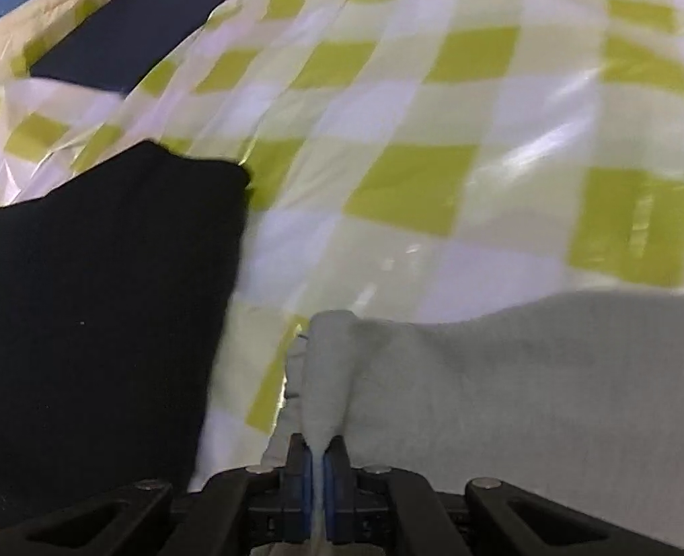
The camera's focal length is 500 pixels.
Input: please estimate depth for the folded black garment @ 85,333
Measure in centimetres. Round it.
Output: Approx. 23 centimeters.
Input: what depth is the green-and-white checked bedsheet @ 454,158 at
Measure in centimetres. Round it.
Output: Approx. 24 centimeters.
Input: Work out how far the surface at 361,248 is from the camera's viewpoint. Measure in centimetres. Round it.
Output: Approx. 24 centimeters.
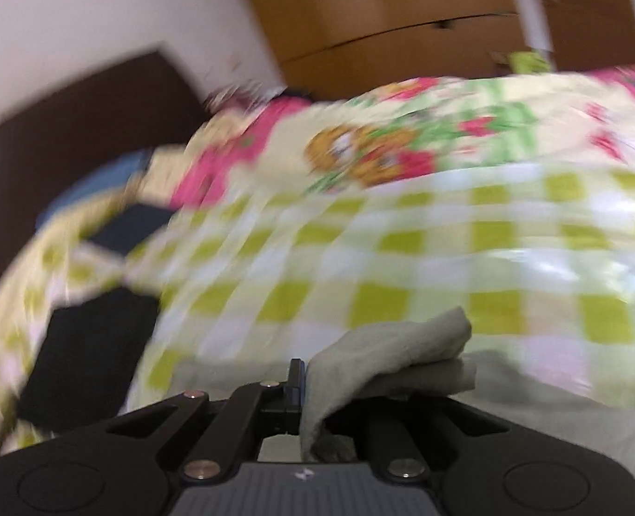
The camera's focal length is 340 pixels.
Input: please estimate depth for the cartoon-print blanket @ 378,149
Measure in centimetres. Round it.
Output: Approx. 62 centimeters.
Input: what depth is the surface at 340,304 at
Measure in centimetres. Round it.
Output: Approx. 33 centimeters.
Input: Work out how far the surface at 209,375 is from the camera's viewpoint. Measure in centimetres. Round it.
Output: Approx. 32 centimeters.
